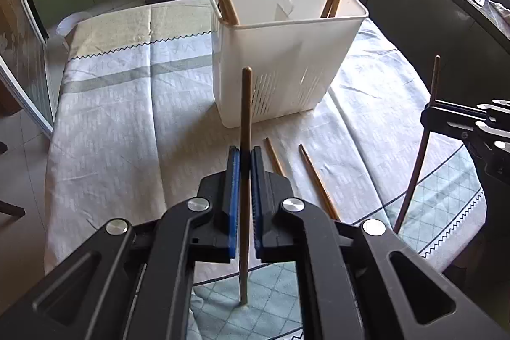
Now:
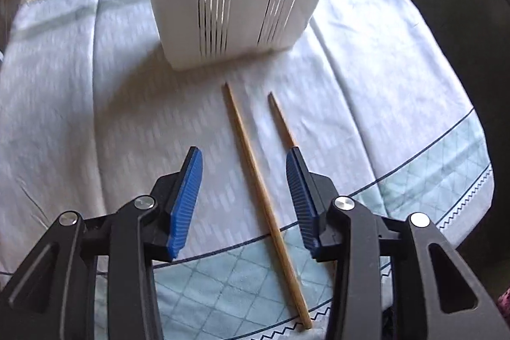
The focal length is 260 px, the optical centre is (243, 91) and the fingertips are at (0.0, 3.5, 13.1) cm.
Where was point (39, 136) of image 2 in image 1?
[105, 177]
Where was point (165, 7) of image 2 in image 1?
[232, 84]
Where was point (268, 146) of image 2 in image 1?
[301, 184]
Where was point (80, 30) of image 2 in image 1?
[137, 90]
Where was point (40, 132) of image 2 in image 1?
[106, 173]
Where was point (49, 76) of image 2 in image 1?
[112, 127]
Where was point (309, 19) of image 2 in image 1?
[328, 87]
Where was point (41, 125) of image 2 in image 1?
[107, 168]
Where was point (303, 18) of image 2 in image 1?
[324, 87]
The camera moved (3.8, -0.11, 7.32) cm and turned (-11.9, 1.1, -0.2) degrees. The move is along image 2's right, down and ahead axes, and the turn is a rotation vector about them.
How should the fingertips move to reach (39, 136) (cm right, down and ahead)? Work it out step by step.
Match in image 1: (105, 177)
Lens distortion: too large to triangulate
Depth ~ 19.3 cm
Right of the camera ~ -20.0 cm
Down from the camera ~ 4.4 cm
Offset = (right, down, depth) - fingertips = (-20.0, 4.4, 19.3) - (0.0, 3.5, 13.1) = (-20.0, 0.9, 6.2) cm
Is that point where the fingertips would close? no
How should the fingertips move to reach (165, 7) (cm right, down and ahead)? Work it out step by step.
Match in image 1: (232, 84)
Lens distortion: too large to triangulate
Depth ~ 16.0 cm
Right of the camera ~ -5.1 cm
Down from the camera ~ -5.6 cm
Offset = (right, down, depth) - fingertips = (-5.1, -5.6, 16.0) - (0.0, 3.5, 13.1) = (-5.1, -9.1, 2.9) cm
Is that point where the fingertips would close? no
